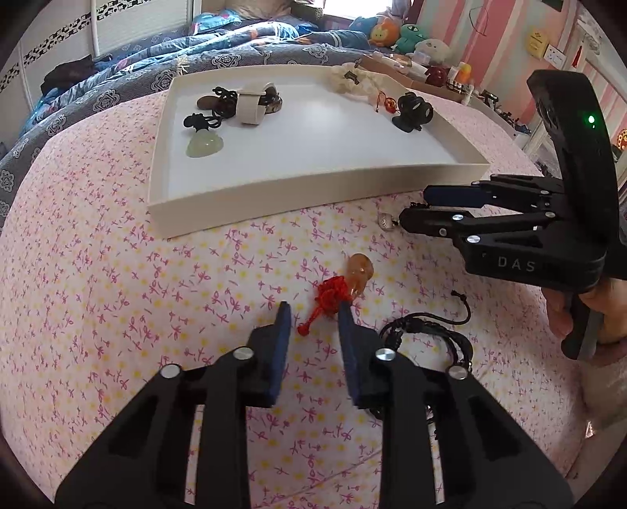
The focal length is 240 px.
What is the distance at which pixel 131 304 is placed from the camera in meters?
0.11

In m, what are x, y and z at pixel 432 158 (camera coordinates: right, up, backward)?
(0.140, 0.107, -0.245)

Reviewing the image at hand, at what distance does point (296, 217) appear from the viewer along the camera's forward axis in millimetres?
164

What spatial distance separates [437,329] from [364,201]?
11.0 centimetres

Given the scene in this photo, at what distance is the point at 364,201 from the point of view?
7.26 inches

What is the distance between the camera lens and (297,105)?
0.823ft

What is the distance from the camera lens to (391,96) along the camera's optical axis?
0.32 meters

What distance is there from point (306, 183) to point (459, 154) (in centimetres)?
23.2

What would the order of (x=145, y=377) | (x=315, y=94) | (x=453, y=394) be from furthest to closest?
(x=315, y=94), (x=145, y=377), (x=453, y=394)

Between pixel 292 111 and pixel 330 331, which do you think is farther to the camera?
pixel 292 111

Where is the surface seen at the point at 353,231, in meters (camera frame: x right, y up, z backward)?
(0.028, 0.013, -0.167)

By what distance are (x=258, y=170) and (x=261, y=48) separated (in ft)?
2.16

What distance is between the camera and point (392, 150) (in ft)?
0.76

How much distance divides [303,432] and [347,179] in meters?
0.15

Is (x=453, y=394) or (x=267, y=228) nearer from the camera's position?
(x=453, y=394)

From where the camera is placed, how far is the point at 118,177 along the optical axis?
157 millimetres

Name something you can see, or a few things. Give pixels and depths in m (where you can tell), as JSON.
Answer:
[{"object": "black braided bracelet", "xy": [426, 336]}, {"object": "grey-blue quilt", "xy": [117, 70]}, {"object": "red knotted cord", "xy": [329, 297]}, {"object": "bed", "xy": [117, 274], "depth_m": 0.118}, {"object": "watch", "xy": [255, 102], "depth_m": 0.187}, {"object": "pale green pendant", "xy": [204, 145], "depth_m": 0.179}]

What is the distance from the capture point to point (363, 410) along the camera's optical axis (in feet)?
0.35
